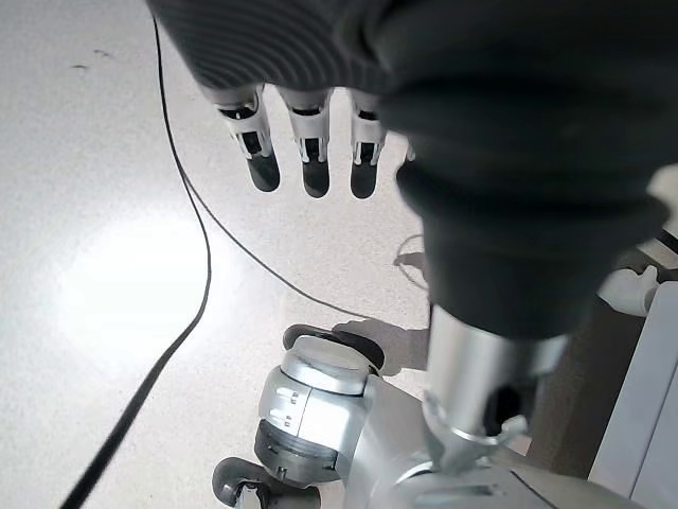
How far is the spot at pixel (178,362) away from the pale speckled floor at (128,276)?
About 0.185 meters
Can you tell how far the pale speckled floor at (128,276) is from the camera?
About 0.608 meters
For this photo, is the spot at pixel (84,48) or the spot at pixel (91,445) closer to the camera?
The spot at pixel (91,445)
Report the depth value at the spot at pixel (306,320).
About 0.644 meters
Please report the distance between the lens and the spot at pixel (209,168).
About 0.658 meters
